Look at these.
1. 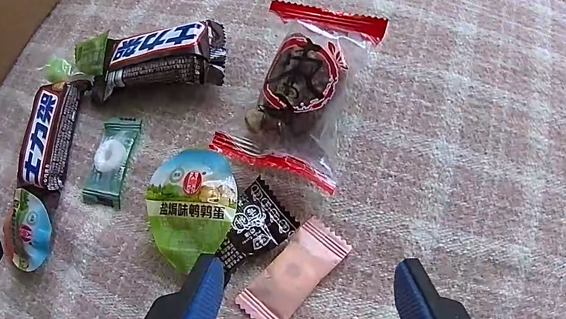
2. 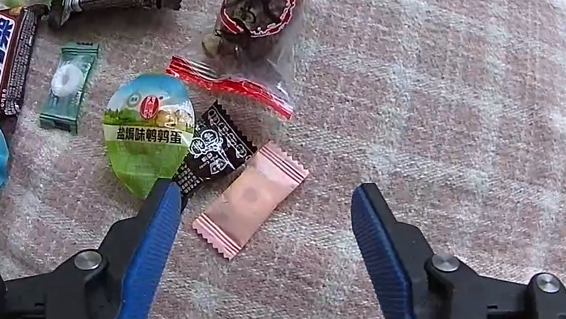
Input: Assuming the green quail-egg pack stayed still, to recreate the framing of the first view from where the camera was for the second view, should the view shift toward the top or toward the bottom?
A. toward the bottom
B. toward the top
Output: B
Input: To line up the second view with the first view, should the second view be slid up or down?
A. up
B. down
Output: B
